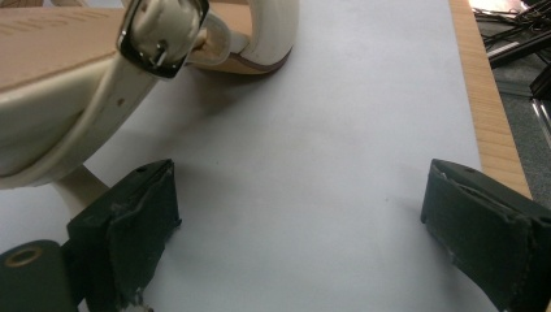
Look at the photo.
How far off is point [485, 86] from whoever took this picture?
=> 17.3 centimetres
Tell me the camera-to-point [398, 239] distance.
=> 10.0 centimetres
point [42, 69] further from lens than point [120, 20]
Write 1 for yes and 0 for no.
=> 0
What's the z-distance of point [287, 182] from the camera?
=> 11.3 centimetres
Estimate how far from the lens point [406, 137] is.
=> 12.7 centimetres
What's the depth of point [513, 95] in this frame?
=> 95.2 centimetres
